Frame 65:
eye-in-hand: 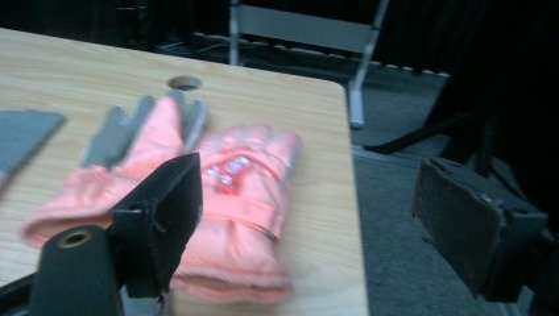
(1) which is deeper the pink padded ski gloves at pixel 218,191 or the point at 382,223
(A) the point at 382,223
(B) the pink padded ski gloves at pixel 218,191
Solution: A
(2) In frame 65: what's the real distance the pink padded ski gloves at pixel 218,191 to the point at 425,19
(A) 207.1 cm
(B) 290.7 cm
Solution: A
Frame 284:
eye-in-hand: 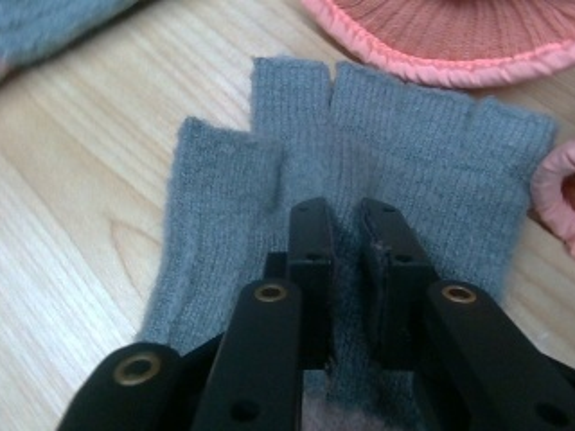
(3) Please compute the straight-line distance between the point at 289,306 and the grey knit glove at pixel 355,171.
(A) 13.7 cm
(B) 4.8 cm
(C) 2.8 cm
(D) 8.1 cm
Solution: B
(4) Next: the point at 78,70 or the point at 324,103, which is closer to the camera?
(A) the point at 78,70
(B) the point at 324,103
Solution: B
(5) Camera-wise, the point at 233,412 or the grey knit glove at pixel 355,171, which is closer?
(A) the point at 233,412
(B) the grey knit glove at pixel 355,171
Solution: A
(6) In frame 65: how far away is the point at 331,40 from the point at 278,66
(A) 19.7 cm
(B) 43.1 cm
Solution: B
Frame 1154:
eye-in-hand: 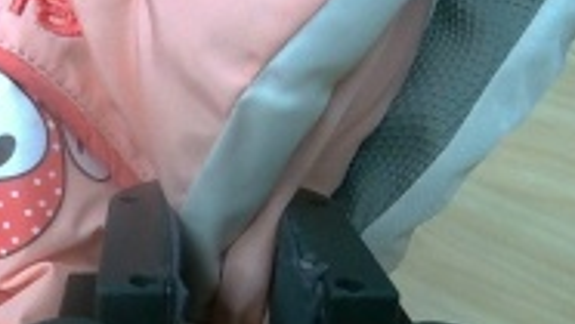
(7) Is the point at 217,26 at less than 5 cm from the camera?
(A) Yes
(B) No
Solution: B
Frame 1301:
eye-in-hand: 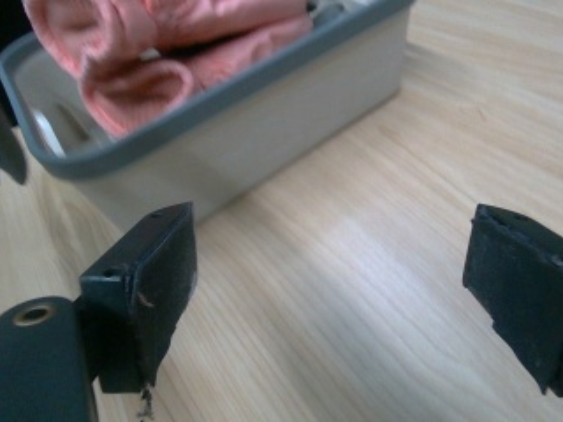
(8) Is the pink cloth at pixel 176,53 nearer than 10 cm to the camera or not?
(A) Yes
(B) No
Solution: B
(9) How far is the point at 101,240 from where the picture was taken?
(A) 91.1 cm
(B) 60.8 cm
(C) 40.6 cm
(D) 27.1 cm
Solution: D
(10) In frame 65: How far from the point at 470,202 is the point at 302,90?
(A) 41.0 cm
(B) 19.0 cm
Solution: A
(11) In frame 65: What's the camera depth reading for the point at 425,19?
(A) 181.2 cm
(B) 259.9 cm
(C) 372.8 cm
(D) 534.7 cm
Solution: A
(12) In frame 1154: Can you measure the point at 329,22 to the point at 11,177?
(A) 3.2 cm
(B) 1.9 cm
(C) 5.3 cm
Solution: C
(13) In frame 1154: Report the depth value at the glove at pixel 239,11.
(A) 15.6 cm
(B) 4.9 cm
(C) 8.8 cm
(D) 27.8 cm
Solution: C
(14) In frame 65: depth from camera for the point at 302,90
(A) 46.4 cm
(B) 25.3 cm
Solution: A
